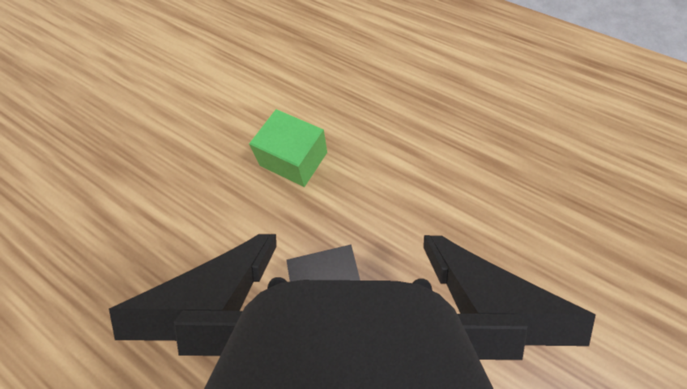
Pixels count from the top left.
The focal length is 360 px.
Calculate the end-effector-frame translation, excluding approach, that aligns the gripper with the block @ column 289, row 147. [metres] left 0.032 meters and up 0.033 meters
How far do the fingertips need to slide left or right to match up with the surface at column 384, row 135 (metres)? right 0.021 meters
distance from fingertips to the surface at column 176, row 190 (metres)? approximately 0.116 meters
